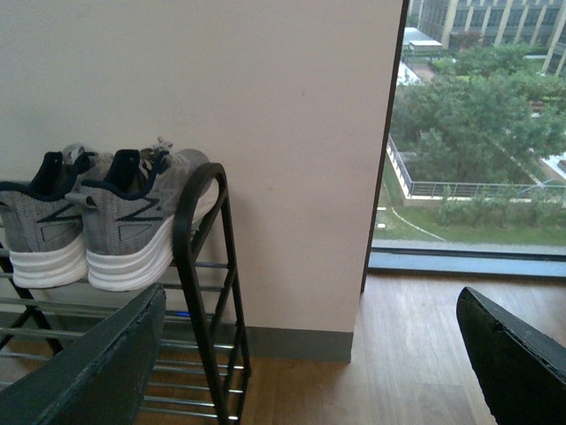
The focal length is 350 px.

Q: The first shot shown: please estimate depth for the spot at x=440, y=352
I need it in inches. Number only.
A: 34.4
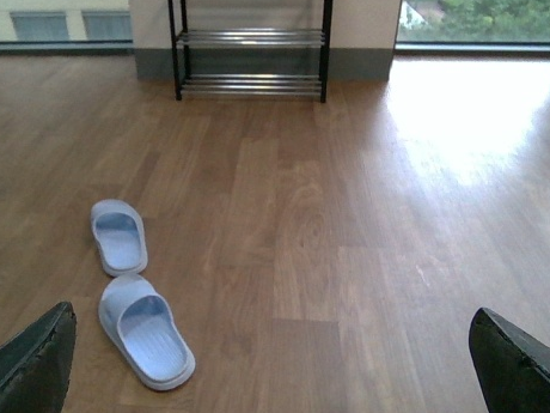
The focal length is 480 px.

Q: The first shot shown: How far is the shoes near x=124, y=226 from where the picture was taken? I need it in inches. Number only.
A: 13.7
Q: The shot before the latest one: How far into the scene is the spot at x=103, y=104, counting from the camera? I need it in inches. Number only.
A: 20.3
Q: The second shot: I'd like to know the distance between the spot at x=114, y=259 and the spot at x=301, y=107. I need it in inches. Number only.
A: 36.3
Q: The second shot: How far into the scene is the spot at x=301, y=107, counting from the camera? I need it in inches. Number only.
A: 62.1
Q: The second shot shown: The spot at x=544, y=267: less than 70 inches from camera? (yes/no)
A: Yes.
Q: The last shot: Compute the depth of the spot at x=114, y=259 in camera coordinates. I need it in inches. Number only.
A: 33.4
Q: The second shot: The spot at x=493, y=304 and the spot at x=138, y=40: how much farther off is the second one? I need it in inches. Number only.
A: 35.4
